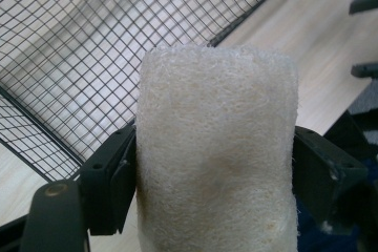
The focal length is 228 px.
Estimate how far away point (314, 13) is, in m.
0.322
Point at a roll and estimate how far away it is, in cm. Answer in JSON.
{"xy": [216, 152], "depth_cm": 6.9}
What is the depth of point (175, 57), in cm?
6.8
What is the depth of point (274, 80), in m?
0.069
